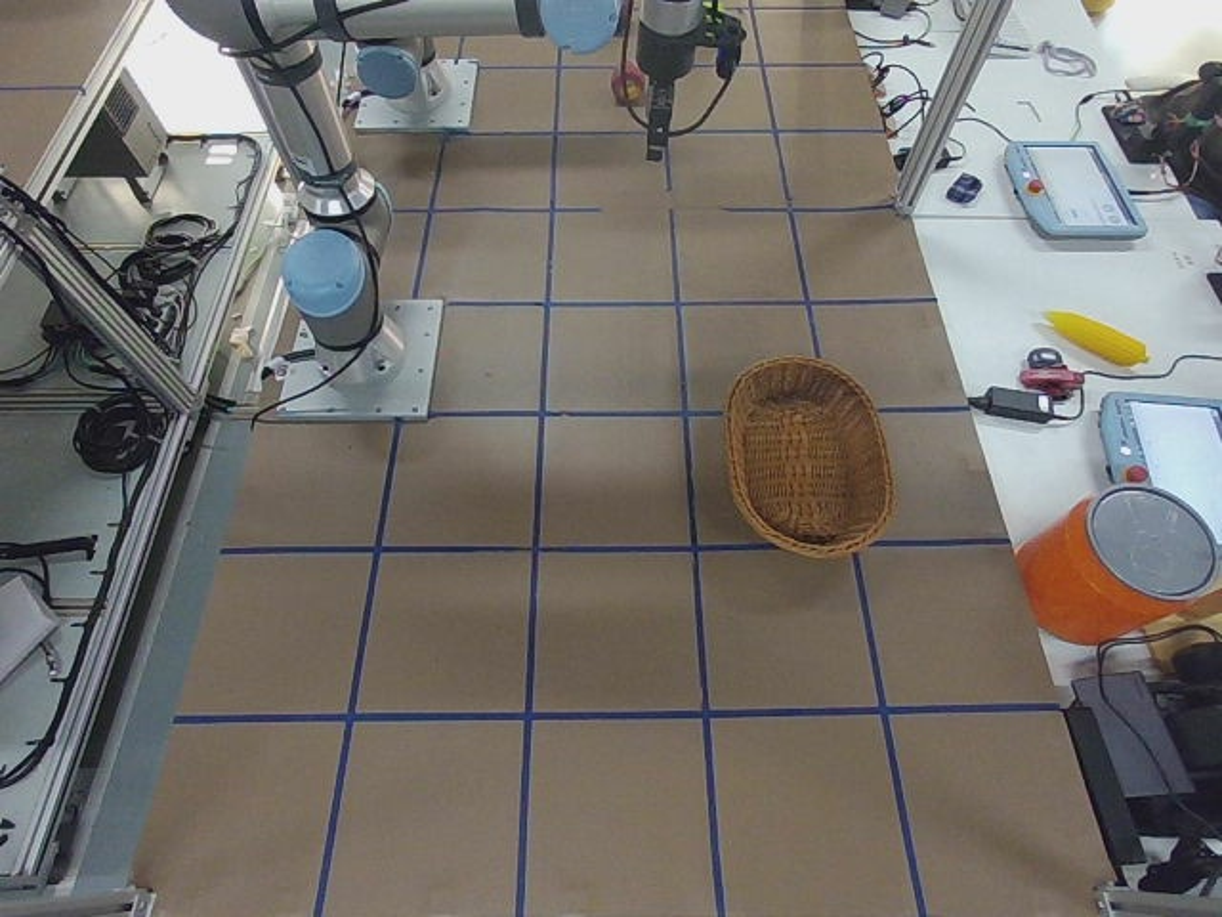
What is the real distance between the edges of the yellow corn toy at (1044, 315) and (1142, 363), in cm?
18.3
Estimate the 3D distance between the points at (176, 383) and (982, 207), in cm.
207.7
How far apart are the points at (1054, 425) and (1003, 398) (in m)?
0.102
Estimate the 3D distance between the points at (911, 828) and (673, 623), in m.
0.386
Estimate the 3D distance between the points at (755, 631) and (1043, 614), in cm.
43.2
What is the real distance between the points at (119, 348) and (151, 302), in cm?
45.5
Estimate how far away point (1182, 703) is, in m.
0.959
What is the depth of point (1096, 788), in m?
0.893
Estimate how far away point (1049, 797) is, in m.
0.892
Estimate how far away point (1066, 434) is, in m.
1.249
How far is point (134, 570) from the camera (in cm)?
175.6
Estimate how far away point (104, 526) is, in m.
1.796
